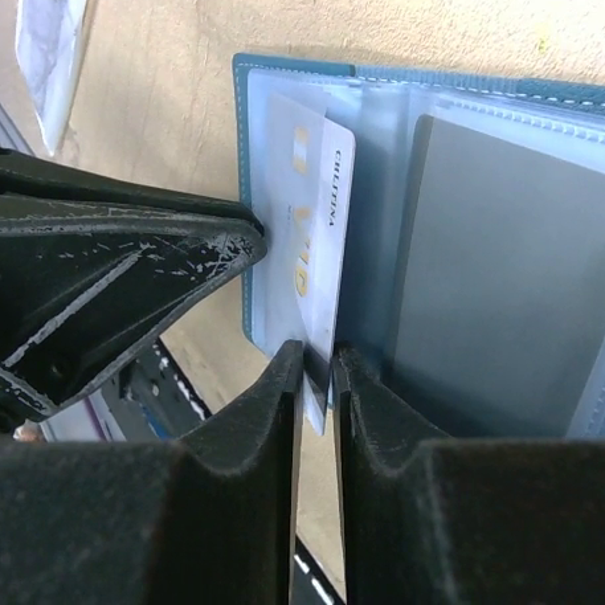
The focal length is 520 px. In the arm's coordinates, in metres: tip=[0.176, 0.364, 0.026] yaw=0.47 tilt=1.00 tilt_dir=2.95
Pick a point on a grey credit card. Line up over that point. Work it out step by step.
Grey credit card: pixel (522, 240)
Where the gripper would land: (331, 344)
Offset right in the picture ~ 0.059 m
Offset up in the picture ~ 0.044 m
Picture right, in the arm's axes = (cos(yaw), sin(yaw)) = (cos(0.47), sin(0.47)) = (0.892, 0.453)
Picture up, in the arm's axes = (-sin(yaw), cos(yaw)) = (-0.453, 0.892)
Move = offset right * picture right + offset up * picture up = 0.059 * (0.892, 0.453) + 0.044 * (-0.453, 0.892) = (0.033, 0.066) m
Target = tip + move = (0.176, 0.364) + (0.033, 0.066) = (0.209, 0.430) m
Length of the move = sqrt(0.033**2 + 0.066**2) = 0.074 m
Lined up already (within 0.02 m)? 0.074 >= 0.02, so no
